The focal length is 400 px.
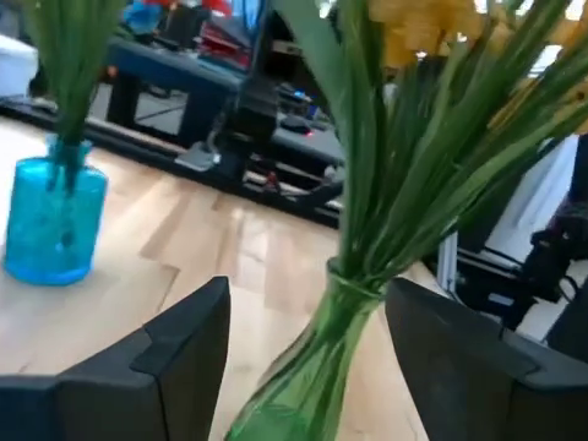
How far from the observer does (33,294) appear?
0.275 m

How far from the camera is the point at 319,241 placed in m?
0.594

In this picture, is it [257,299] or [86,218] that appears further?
[257,299]

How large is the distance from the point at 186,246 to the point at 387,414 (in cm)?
25.5

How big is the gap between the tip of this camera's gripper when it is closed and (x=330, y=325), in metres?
0.091

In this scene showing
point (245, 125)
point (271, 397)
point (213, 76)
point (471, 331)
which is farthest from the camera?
point (213, 76)

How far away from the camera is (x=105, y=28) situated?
23.3 cm

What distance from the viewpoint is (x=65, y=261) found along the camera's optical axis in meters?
0.291

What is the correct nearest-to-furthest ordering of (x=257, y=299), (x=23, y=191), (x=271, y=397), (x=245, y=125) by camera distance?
(x=271, y=397), (x=23, y=191), (x=257, y=299), (x=245, y=125)

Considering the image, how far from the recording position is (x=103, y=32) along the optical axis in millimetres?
234

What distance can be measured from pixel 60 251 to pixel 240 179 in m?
0.394

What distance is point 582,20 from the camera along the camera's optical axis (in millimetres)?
121

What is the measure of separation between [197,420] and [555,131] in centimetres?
14.0

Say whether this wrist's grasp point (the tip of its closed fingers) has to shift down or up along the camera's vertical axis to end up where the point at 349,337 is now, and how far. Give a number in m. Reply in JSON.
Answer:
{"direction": "down", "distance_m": 0.037}

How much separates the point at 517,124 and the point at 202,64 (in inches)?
37.10

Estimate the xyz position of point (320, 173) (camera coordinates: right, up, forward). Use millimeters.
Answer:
(63, 115, 978)

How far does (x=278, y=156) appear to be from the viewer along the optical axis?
94.9 cm

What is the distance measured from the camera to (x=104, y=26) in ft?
0.762

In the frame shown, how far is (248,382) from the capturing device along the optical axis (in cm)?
27.8

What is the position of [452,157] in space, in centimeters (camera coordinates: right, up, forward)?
(5.6, 2.2, 14.4)

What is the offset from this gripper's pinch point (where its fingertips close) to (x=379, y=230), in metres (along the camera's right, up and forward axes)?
(0.030, 0.016, 0.052)

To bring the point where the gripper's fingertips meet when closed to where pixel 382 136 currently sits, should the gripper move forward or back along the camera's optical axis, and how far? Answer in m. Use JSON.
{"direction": "forward", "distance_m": 0.036}

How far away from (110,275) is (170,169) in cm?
32.8

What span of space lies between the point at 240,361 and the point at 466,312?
23.9 cm

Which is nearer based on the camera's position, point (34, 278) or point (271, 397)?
point (271, 397)

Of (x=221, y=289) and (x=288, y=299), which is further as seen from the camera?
(x=288, y=299)

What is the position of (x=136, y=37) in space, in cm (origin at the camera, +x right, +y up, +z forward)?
(-38.9, 45.3, 96.0)
